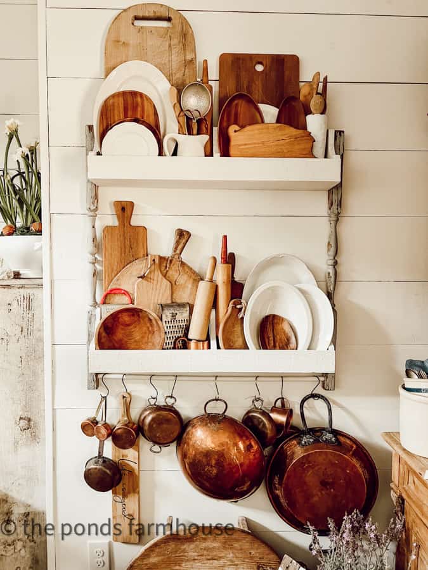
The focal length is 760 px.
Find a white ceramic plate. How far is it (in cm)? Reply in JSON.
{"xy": [142, 84], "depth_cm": 224.8}
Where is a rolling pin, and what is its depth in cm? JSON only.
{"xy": [223, 285], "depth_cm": 224.2}
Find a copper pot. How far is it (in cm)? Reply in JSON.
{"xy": [220, 456], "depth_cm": 224.9}
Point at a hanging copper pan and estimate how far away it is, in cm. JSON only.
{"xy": [321, 475], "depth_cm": 225.7}
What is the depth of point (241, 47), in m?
2.274
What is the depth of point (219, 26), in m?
2.268
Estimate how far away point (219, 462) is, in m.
2.250
